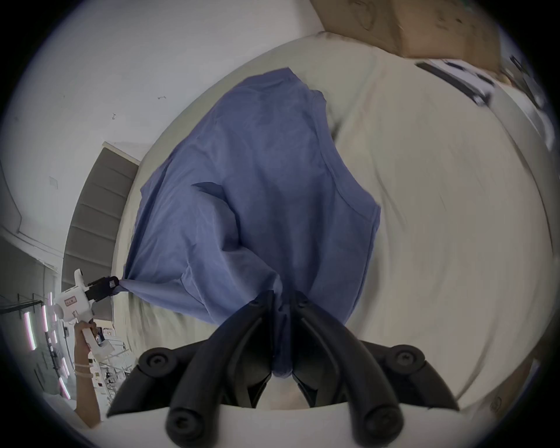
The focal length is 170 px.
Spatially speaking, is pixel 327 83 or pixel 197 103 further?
pixel 197 103

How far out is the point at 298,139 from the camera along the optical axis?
187 millimetres

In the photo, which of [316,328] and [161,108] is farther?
[161,108]

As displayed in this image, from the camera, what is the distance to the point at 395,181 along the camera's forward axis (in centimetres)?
13.0

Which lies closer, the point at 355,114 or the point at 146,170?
the point at 355,114

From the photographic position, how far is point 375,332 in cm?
10.5

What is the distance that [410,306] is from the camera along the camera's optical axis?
96 mm

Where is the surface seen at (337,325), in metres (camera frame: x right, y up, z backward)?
(0.027, -0.047, -0.065)

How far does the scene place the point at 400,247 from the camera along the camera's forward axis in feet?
0.377

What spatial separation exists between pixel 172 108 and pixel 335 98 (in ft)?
3.316

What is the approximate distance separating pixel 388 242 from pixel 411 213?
0.035 m

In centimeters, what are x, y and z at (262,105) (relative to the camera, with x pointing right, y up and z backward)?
(-2.8, 19.3, -22.5)

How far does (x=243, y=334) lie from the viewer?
0.199ft

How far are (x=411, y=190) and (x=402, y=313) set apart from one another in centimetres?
10.9

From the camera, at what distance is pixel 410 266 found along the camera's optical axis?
0.106 m

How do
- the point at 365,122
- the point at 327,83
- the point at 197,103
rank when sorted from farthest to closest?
1. the point at 197,103
2. the point at 327,83
3. the point at 365,122

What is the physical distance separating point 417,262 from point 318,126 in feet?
0.604

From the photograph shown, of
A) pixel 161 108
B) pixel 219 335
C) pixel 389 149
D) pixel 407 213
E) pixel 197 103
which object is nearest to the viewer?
pixel 219 335

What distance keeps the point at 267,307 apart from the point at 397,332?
4.43 inches

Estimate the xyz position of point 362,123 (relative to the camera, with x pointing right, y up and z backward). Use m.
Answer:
(0.102, 0.124, -0.162)

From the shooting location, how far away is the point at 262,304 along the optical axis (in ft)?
0.285

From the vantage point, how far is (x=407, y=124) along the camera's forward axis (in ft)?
0.445

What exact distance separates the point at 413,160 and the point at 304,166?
4.80 inches
